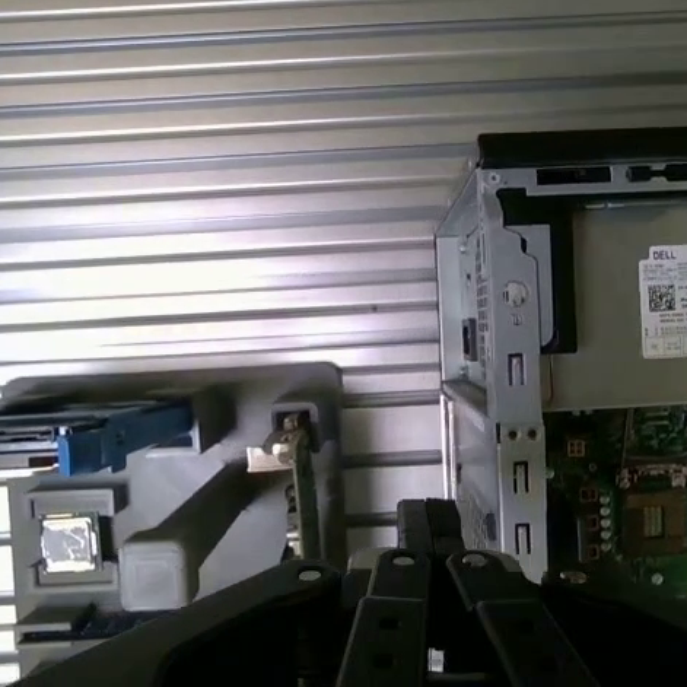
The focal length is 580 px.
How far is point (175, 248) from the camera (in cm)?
37.4
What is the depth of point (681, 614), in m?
0.094
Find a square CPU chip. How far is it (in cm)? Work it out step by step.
Position in the image: (69, 541)
Edge pixels: (70, 514), (70, 572)
Size in the image = 572 − 514 = 58 px
Real size ≈ 3.7 cm
Depth = focal length × real size ÷ size in the image = 580 × 3.7 ÷ 58 = 37.0 cm
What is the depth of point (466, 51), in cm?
36.8
